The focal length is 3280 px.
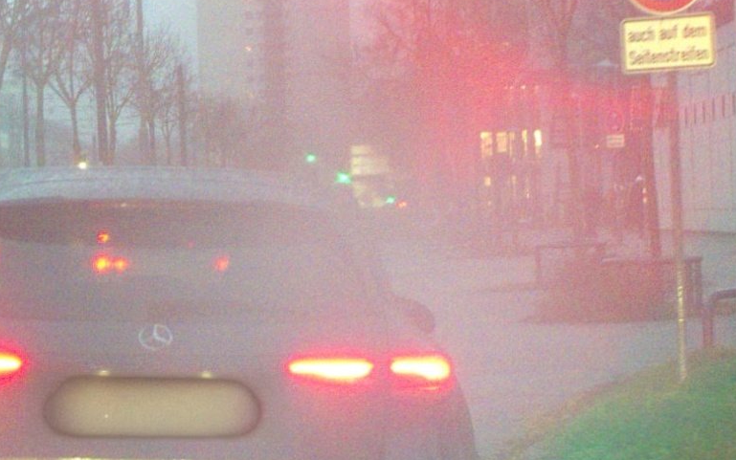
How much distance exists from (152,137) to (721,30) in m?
11.5

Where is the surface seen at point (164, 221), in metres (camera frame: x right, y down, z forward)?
(-0.54, -0.02, 8.67)

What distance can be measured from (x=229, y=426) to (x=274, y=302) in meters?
0.33

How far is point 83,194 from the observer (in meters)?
8.37

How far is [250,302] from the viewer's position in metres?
8.38

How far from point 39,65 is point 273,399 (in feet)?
3.41

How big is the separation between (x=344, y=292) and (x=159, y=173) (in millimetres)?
564

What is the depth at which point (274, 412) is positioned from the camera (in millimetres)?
8416

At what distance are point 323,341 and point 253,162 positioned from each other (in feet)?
1.64

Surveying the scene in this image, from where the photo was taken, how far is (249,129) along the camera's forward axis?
27.6ft

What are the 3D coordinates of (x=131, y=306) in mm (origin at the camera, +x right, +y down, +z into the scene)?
(-606, 195, 8381)

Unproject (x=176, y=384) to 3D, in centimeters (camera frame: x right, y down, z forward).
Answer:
(-49, 39, 837)

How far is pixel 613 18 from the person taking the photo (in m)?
19.7

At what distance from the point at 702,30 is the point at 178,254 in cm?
1147

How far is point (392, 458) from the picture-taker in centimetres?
838

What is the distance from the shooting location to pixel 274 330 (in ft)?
27.6

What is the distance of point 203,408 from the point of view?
835 cm

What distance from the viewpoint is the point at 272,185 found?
331 inches
